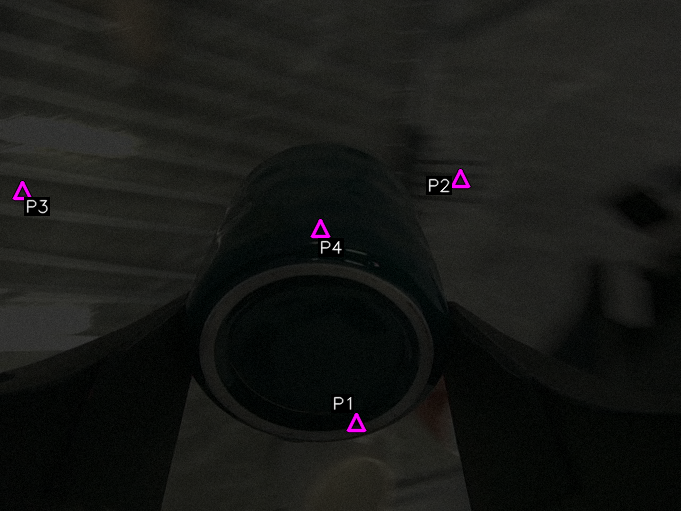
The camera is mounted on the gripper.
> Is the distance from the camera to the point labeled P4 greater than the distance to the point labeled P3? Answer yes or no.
No.
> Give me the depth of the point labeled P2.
450 millimetres.
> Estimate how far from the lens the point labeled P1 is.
132 millimetres.
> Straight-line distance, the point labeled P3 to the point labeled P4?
270 millimetres.
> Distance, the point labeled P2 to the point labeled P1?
368 millimetres.
